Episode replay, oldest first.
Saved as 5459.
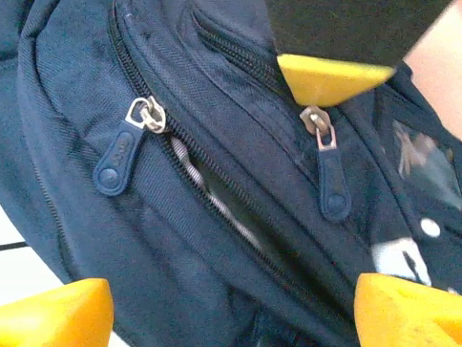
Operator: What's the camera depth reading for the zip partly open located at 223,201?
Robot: Close to 0.153 m.
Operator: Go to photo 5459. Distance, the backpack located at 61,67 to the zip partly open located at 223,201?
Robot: roughly 0.088 m
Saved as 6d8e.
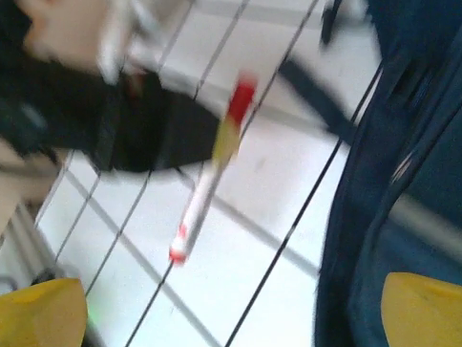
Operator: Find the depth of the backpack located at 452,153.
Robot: The backpack located at 452,153 sits about 0.188 m away.
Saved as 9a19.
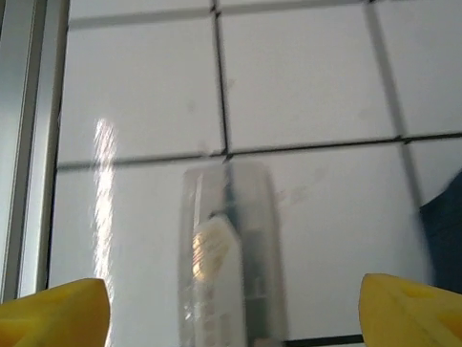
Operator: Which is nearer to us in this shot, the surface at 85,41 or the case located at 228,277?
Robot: The case located at 228,277 is nearer.
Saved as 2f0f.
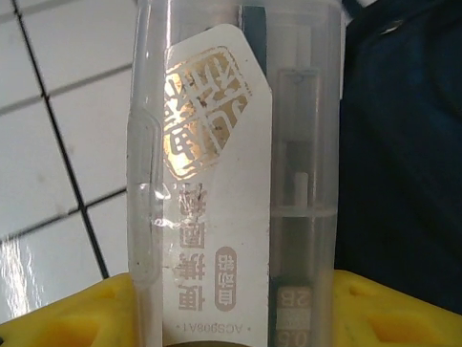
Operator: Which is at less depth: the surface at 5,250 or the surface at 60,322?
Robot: It looks like the surface at 60,322 is nearer.
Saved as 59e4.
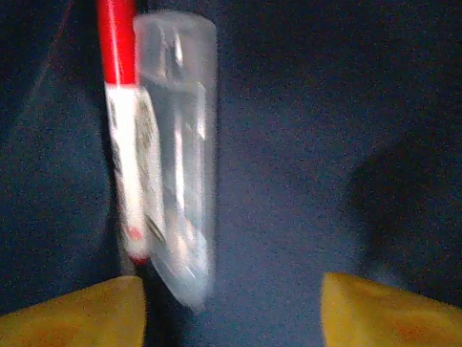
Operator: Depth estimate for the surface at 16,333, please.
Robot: The camera is 0.067 m from the surface at 16,333.
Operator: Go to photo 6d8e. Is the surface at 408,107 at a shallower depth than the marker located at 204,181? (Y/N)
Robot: Y
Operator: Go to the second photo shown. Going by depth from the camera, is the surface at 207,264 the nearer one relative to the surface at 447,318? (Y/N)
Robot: N
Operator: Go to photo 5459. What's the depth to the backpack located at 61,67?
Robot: The depth is 0.154 m.
